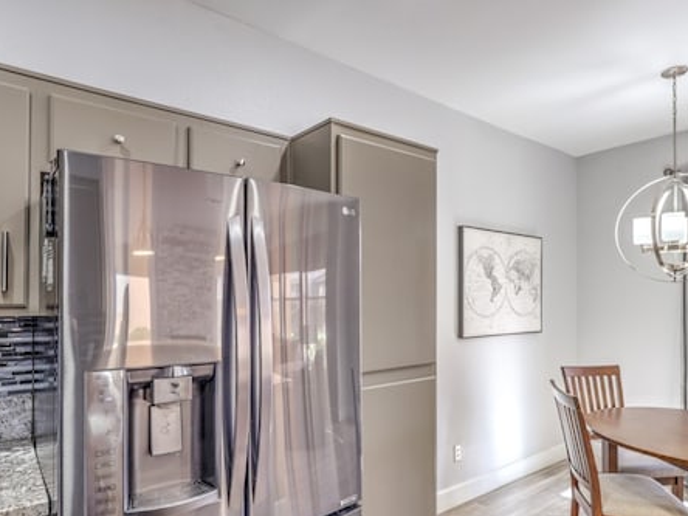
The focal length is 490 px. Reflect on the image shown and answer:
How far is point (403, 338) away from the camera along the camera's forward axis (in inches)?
84.5

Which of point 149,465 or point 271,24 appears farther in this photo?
point 271,24

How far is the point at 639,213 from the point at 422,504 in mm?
3212

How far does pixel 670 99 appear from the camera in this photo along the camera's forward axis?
330 cm

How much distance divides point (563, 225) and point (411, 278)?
107 inches

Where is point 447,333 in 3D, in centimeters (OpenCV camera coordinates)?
(70, 52, 332)

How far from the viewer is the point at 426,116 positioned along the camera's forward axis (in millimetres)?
3318

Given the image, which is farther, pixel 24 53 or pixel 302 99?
pixel 302 99

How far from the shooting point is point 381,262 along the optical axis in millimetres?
2099

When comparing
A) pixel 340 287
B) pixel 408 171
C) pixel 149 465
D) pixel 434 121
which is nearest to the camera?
pixel 149 465

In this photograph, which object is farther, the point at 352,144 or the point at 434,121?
the point at 434,121

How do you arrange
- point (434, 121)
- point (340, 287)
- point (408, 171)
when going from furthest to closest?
point (434, 121), point (408, 171), point (340, 287)

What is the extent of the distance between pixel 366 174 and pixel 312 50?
3.31ft

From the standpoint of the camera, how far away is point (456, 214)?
11.4 feet

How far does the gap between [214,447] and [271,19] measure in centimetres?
195

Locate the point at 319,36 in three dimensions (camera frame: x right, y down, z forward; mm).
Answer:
(-117, -1099, 2572)

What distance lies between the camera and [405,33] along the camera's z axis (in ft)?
8.30

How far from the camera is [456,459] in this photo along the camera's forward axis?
129 inches

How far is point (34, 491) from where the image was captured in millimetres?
1308

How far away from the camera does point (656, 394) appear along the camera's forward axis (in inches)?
152

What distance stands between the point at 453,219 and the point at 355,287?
180 cm

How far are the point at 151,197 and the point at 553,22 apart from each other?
2.08 metres

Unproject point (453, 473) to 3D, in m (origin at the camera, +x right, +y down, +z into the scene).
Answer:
(0.75, 1.48, 3.26)
